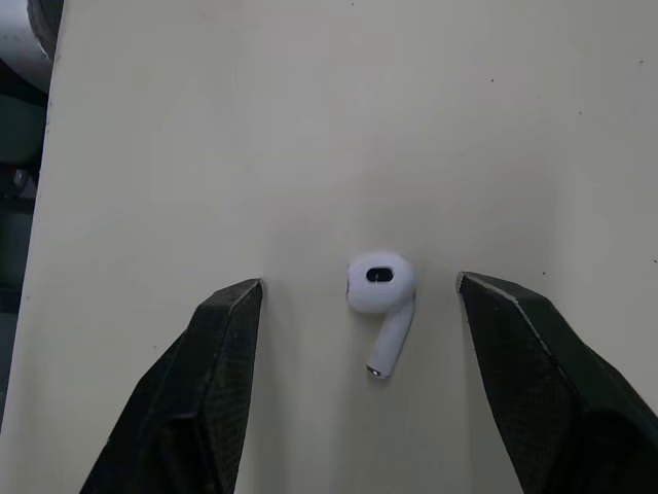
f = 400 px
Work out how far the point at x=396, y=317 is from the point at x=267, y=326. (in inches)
1.3 inches
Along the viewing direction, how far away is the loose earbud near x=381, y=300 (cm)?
9.9 centimeters
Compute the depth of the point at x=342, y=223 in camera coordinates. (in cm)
10.4 centimeters
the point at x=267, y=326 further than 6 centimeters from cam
yes
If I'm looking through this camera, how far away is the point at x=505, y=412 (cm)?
7.8 centimeters
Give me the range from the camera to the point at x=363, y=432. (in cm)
10.3 centimeters
